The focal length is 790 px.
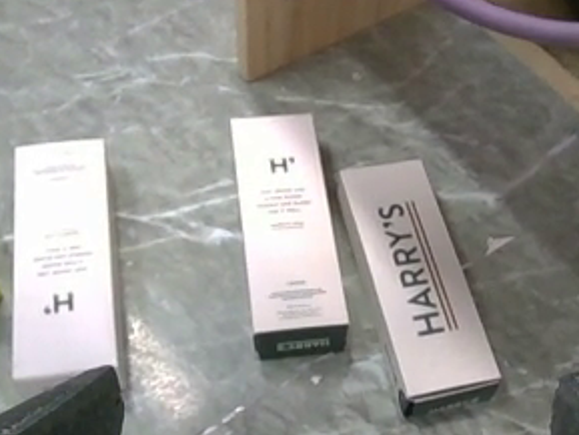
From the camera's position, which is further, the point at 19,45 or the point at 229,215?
the point at 19,45

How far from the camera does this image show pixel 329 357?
1.577 feet

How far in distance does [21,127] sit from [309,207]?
0.224 metres

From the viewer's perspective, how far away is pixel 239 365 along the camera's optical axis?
477mm

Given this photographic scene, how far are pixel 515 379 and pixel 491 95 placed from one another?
243 millimetres

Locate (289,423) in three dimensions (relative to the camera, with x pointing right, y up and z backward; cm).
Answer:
(0.0, -12.1, -45.5)

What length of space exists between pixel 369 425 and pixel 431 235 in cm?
12.6

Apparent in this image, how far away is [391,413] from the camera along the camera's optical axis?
0.461m

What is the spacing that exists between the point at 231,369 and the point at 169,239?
10.4 centimetres

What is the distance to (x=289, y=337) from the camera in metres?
0.460

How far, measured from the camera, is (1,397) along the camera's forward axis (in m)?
0.462

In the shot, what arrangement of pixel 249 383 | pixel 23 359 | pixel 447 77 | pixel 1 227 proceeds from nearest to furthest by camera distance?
1. pixel 23 359
2. pixel 249 383
3. pixel 1 227
4. pixel 447 77

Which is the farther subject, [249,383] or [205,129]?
[205,129]

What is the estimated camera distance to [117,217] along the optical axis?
538mm

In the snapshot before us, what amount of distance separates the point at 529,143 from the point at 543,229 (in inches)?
3.10

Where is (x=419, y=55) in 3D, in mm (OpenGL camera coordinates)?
(105, 129, -639)

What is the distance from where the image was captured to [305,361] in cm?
47.9

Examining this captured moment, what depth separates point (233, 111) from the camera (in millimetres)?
597

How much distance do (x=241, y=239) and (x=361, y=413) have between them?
144 millimetres

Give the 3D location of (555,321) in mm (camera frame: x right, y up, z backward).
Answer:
(174, -68, -499)

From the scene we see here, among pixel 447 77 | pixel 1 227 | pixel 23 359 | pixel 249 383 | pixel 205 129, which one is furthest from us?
pixel 447 77

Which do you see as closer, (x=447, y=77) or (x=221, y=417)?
(x=221, y=417)

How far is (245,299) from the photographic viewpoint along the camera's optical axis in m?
0.504
